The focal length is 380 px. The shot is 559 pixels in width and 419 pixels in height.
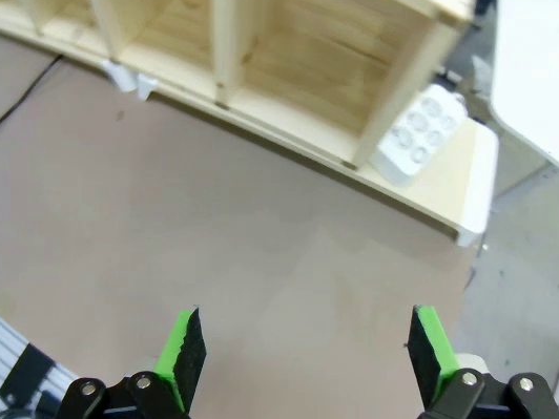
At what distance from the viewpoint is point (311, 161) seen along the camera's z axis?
563mm

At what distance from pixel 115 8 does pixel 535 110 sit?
84.5cm

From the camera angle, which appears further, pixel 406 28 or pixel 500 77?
pixel 500 77

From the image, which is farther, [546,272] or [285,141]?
[546,272]

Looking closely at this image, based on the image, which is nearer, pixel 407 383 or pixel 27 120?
pixel 407 383

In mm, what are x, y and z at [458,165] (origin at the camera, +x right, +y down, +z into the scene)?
(274, -68, 537)

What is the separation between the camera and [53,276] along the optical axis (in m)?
0.455

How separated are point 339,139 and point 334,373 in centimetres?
31.4

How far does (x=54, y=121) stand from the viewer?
0.530 metres

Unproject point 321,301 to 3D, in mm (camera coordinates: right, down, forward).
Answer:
(55, 123, 496)

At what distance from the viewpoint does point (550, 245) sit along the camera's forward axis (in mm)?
1637

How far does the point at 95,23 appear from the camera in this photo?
0.523 metres

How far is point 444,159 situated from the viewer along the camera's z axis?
21.17 inches

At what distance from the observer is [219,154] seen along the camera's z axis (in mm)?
546

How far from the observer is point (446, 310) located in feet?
1.685

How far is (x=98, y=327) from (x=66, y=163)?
9.70 inches

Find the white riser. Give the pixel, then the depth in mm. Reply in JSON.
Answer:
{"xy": [462, 187], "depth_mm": 525}

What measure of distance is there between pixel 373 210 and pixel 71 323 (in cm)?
45.5

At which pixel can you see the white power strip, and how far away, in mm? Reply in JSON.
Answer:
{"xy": [417, 133], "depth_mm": 499}
